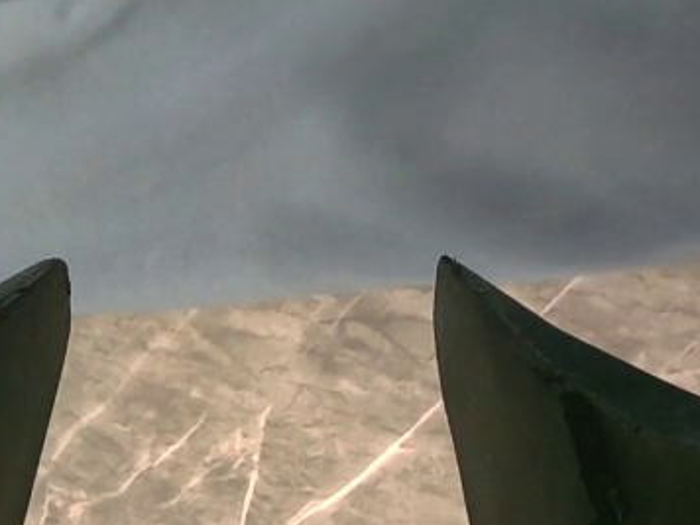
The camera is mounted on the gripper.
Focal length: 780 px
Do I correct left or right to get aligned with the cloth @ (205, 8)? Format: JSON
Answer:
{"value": "left"}
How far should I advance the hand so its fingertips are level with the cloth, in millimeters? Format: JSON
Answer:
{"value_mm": 103}
